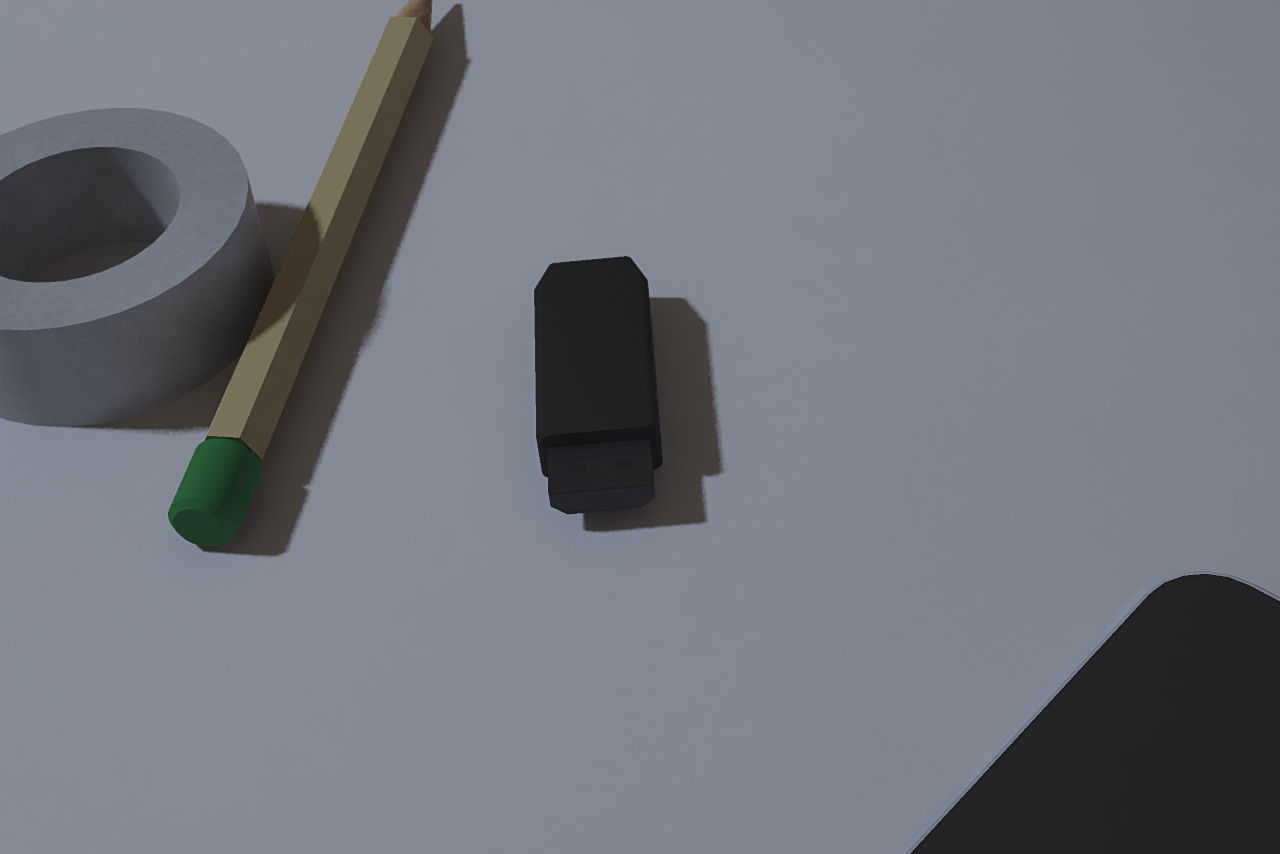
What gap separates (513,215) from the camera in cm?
32.2

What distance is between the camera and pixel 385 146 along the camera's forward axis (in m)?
0.329

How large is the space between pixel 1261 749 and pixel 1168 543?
4.0 cm

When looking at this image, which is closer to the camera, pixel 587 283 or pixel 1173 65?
pixel 587 283

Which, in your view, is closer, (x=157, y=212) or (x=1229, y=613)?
(x=1229, y=613)

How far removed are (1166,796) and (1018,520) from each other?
5.2 cm

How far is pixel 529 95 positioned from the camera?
34.5 centimetres

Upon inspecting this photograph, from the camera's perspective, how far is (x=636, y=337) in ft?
0.936

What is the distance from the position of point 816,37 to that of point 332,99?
0.084 meters

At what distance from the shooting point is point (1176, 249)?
303mm

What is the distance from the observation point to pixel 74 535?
28.0 centimetres

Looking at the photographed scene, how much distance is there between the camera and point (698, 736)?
24.7 centimetres

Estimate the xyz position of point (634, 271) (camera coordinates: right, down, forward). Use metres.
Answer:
(-0.001, -0.023, 0.296)

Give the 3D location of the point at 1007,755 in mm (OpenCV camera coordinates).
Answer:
(42, 38, 231)

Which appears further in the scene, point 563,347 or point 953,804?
point 563,347

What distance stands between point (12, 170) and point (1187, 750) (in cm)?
19.3

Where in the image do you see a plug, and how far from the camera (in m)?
(596, 385), 0.279 m

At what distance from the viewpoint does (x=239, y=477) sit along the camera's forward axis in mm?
274
